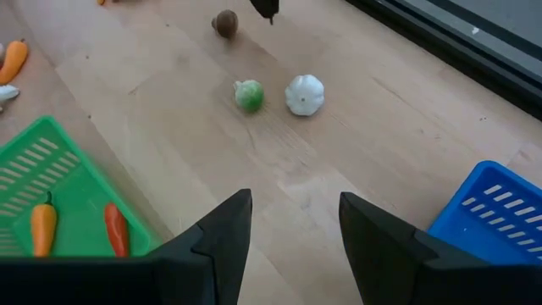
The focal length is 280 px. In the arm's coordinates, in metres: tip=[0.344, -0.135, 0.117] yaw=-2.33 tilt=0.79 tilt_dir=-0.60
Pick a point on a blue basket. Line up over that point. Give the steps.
Blue basket: pixel (500, 215)
Going straight down, the gripper lands at: (310, 239)
Gap right in the image ≈ 0.135 m
Gap up in the image ≈ 0.013 m
Image right, in the arm's axes = (cos(yaw), sin(yaw)) = (cos(-2.33), sin(-2.33)) = (-0.688, -0.725)
Image up, in the arm's axes = (-sin(yaw), cos(yaw)) = (0.725, -0.688)
Move = gap right × image right + gap up × image up = 0.135 × (-0.688, -0.725) + 0.013 × (0.725, -0.688) = (-0.083, -0.107) m
New position = tip + move = (0.344, -0.135) + (-0.083, -0.107) = (0.261, -0.242) m
Distance to move = √((-0.083)² + (-0.107)²) = 0.135 m
Already lined up (within 0.02 m)? 0.135 ≥ 0.02, so no
